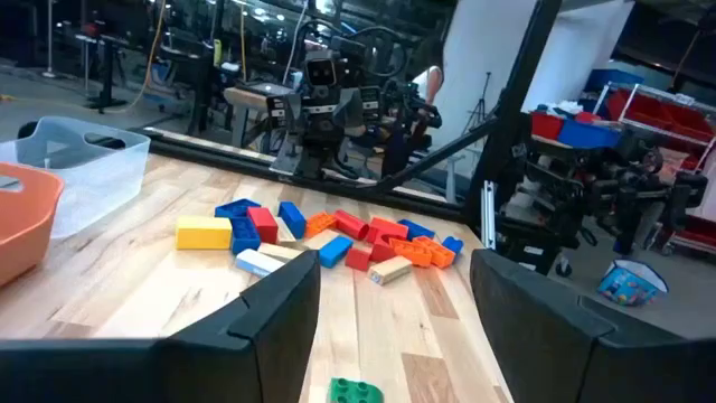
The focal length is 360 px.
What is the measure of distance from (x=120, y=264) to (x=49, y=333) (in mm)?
85

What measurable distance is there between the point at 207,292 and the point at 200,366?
30.7cm

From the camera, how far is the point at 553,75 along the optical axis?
2.730 meters

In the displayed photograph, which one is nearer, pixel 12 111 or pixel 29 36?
pixel 12 111

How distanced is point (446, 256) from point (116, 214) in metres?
0.394

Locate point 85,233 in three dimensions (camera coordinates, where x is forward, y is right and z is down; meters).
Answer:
(0.350, -0.270, 0.028)

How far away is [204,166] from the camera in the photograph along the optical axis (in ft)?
1.879

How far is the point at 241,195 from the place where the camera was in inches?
20.31

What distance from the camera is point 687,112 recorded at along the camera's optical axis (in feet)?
8.587

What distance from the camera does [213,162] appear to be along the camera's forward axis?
1.941ft

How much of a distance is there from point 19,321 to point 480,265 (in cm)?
31.1

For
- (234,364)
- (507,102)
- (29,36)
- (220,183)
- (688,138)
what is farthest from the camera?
(29,36)

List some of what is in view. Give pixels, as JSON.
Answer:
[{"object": "green block", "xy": [356, 391]}]

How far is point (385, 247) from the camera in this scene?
1.506 ft

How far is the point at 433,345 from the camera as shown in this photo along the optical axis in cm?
33.6

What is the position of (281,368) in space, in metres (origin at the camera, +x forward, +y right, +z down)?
(0.071, -0.016, 0.032)

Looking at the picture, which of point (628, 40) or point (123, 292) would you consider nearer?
point (123, 292)

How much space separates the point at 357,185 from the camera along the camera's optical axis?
62.4cm
